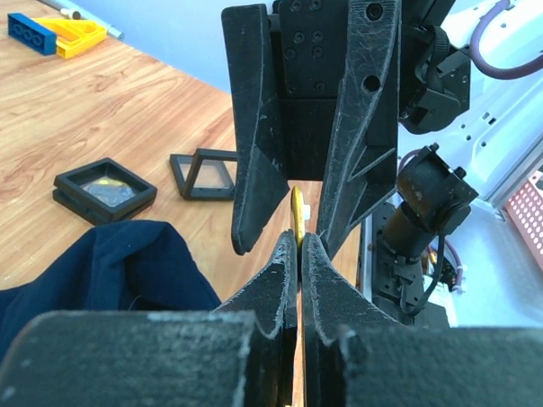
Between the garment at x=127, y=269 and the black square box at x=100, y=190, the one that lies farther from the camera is the black square box.
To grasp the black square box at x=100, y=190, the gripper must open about 7 cm.
